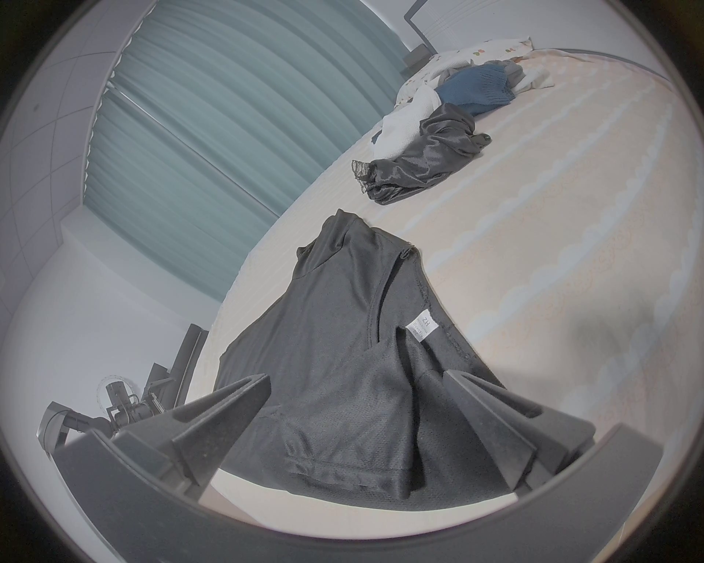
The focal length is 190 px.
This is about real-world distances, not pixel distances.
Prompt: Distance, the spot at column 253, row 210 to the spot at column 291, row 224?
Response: 1078 millimetres

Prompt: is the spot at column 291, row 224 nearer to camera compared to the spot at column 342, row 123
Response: Yes

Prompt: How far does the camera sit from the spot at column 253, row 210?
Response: Looks like 1577 millimetres.

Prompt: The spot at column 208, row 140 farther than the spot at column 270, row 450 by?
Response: My estimate is 917 millimetres.

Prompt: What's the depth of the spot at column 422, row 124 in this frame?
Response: I'd estimate 215 millimetres.

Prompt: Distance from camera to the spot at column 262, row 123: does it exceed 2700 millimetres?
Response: No

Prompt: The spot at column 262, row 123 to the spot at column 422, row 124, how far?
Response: Just about 1515 millimetres.

